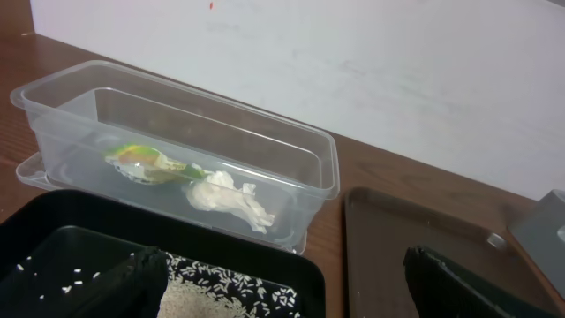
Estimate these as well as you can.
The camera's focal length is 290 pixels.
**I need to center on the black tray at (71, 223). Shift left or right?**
With the gripper as reference, the black tray at (71, 223) sits to the left.

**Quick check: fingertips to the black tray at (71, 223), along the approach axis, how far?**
Measured along the approach axis, the fingertips are short of the black tray at (71, 223) by 5.7 inches.

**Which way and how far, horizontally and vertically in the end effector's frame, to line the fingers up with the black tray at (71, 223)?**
To line the gripper up with the black tray at (71, 223) in its own frame, it should move 8.0 inches left and 4.0 inches down.

